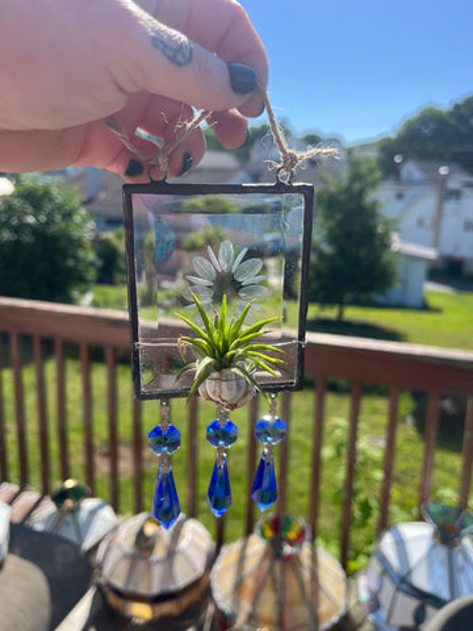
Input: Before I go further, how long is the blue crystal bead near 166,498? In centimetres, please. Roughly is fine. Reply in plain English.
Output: 4 cm, roughly.
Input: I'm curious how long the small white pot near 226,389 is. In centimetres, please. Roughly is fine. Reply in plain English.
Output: It comes to about 3 cm.
